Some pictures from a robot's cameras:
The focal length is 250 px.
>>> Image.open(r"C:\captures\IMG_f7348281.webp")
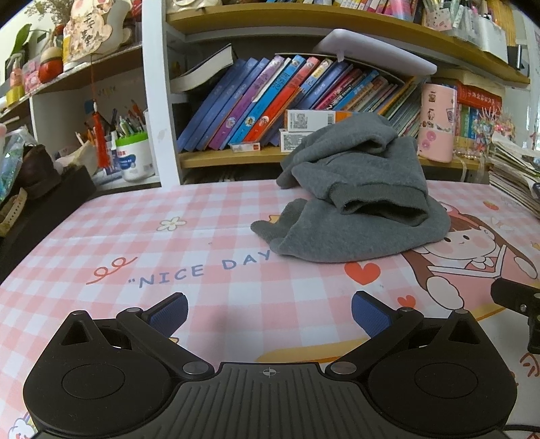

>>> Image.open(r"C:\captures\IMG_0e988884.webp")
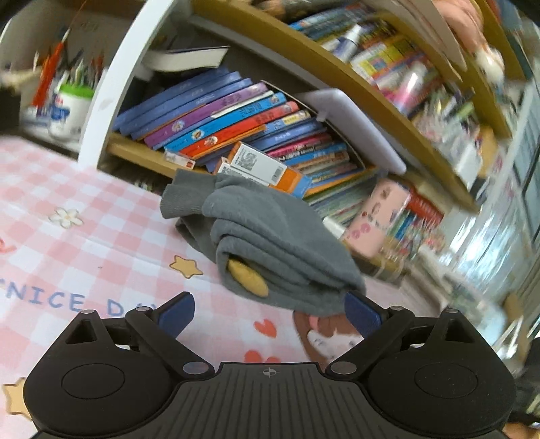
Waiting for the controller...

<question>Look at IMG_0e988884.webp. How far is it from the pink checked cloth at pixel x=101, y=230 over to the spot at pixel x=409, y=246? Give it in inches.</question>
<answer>27.6</answer>
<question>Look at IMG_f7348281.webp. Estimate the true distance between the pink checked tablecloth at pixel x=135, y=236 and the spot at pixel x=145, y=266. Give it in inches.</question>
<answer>3.0</answer>
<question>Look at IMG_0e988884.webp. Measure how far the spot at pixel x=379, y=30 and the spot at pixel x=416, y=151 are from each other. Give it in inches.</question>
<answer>12.1</answer>
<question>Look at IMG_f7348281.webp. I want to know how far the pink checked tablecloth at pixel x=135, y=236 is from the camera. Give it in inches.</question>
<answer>11.4</answer>
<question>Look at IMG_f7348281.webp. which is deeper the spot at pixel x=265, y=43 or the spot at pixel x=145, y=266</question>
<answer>spot at pixel x=265, y=43</answer>
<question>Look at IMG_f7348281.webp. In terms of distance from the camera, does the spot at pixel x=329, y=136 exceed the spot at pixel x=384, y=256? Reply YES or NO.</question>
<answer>YES.</answer>
